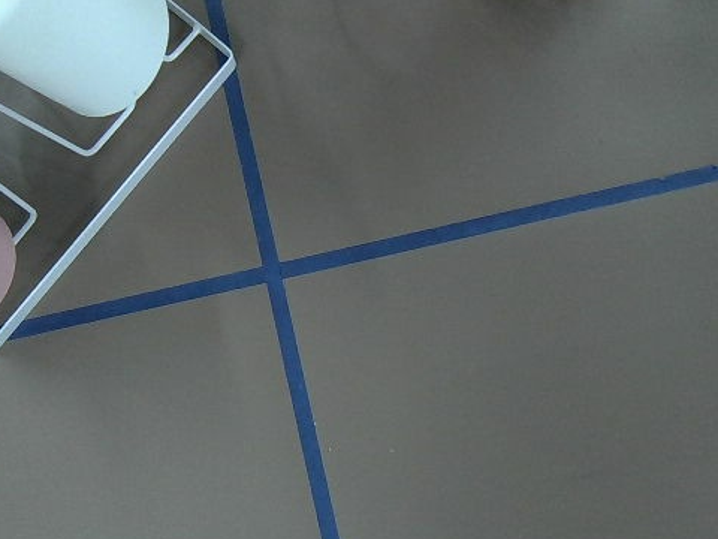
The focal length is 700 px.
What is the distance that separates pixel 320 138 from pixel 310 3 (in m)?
0.083

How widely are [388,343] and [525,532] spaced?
0.131 meters

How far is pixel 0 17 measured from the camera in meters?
0.259

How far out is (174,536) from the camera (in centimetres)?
38.7

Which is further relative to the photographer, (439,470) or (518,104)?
(518,104)

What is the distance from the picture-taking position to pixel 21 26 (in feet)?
0.871

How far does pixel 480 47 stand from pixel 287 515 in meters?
0.297

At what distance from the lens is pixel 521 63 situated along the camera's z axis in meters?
0.425

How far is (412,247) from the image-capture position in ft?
1.347

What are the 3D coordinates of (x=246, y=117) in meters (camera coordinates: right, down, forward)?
(-0.067, -0.090, 0.416)

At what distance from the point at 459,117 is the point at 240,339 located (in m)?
0.184

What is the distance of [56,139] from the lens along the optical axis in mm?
375

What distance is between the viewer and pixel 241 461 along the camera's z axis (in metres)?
0.393

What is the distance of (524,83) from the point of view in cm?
42.4

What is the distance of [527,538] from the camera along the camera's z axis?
394mm

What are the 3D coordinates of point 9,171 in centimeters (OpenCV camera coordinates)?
(-20.8, -5.9, 40.6)

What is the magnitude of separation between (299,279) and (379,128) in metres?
0.101

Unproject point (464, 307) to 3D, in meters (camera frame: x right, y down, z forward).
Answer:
(0.061, 0.022, 0.407)

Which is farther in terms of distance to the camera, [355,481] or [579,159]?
[579,159]

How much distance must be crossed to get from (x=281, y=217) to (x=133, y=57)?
0.132 m
